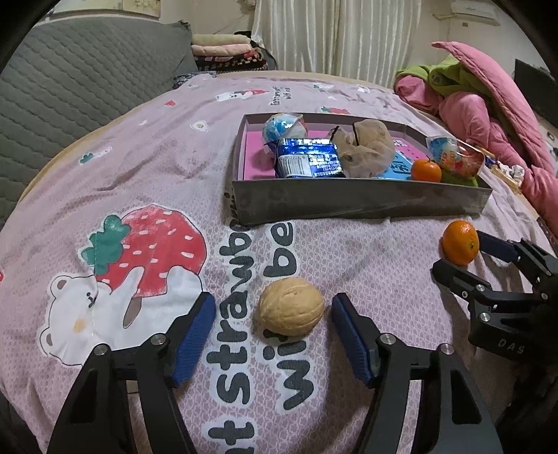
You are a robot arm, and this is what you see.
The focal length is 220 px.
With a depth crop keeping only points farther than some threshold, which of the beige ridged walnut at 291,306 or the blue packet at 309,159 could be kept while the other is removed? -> The blue packet.
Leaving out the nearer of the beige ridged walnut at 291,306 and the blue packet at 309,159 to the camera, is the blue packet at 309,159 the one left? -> Yes.
